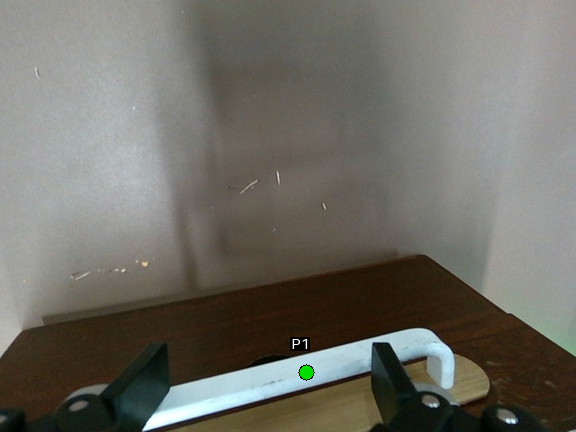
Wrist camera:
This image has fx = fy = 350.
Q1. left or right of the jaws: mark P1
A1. Right.

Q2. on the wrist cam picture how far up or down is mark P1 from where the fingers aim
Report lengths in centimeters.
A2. Down 0.3 cm.

